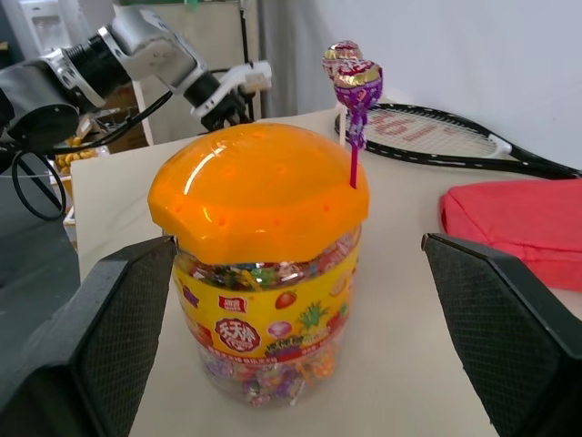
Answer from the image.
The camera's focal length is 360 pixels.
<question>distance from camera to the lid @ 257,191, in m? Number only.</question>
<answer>0.196</answer>
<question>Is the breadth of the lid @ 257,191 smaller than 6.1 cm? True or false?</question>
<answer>false</answer>
